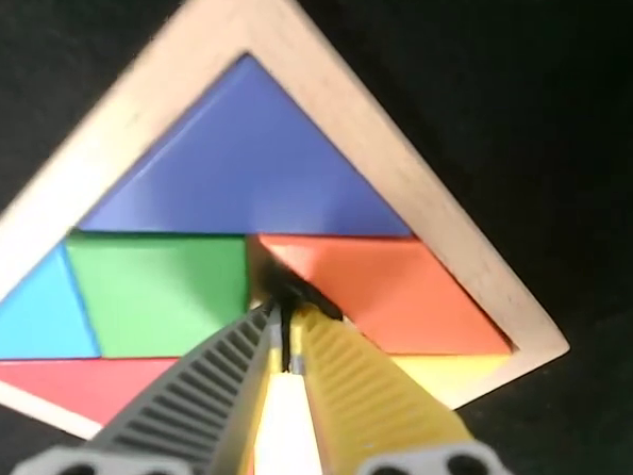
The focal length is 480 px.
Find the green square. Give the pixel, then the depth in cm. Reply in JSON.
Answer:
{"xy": [156, 296], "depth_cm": 11.0}

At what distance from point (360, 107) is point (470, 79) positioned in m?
0.02

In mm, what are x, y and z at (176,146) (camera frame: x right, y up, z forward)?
(-25, 16, 86)

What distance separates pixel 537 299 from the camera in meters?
0.12

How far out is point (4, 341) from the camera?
0.12 metres

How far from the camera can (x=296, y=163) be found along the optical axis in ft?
0.30

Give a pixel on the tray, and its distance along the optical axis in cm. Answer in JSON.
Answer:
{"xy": [438, 216], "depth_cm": 9.9}

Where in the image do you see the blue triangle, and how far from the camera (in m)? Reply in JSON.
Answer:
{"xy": [246, 147], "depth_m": 0.088}

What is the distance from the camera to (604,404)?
0.15m

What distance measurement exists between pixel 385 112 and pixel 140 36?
0.04 m

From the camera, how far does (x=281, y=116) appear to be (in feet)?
0.28

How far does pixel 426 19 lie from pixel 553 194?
0.05 metres

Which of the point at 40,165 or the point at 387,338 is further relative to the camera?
the point at 387,338

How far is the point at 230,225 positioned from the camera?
0.326 feet

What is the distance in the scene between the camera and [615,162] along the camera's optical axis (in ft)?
0.32

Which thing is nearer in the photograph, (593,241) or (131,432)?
(131,432)

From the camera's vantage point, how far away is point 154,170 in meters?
0.09

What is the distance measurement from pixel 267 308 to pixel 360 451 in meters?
0.04

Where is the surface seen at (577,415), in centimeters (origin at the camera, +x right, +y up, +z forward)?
(8.3, -5.6, 15.5)

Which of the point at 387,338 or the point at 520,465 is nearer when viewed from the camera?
the point at 387,338
